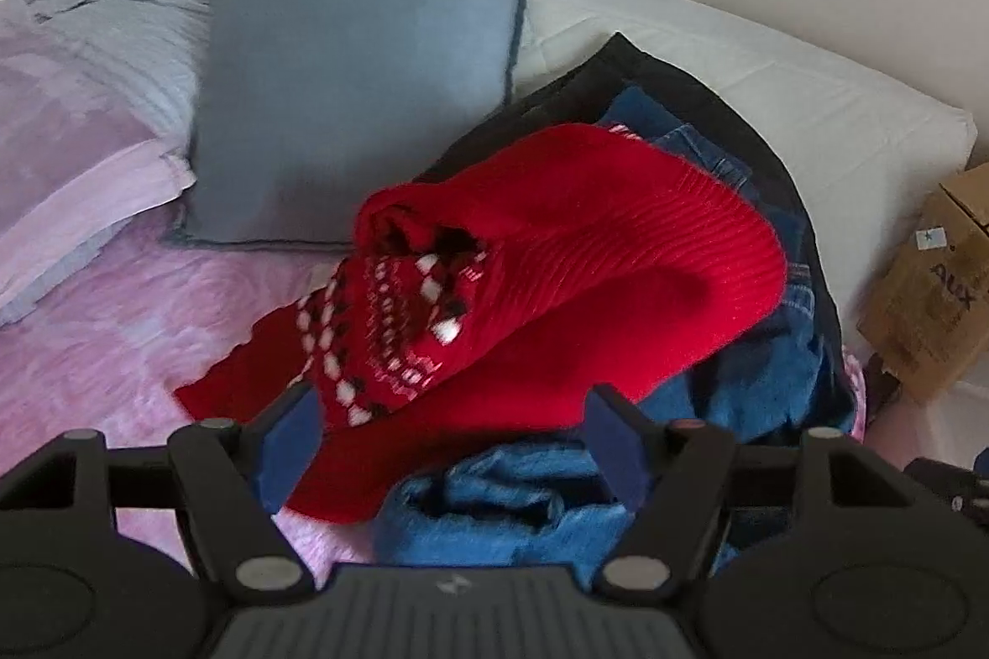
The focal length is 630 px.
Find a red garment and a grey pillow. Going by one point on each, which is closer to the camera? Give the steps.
Red garment: pixel (580, 257), depth: about 41.3 cm
Grey pillow: pixel (351, 64), depth: about 67.3 cm
Compare the depths: 41.3 < 67.3
Closer: red garment
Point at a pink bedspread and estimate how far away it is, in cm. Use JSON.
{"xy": [146, 317], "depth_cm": 64.2}
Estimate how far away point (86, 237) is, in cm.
63.1
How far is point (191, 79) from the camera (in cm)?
74.4
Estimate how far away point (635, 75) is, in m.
0.651
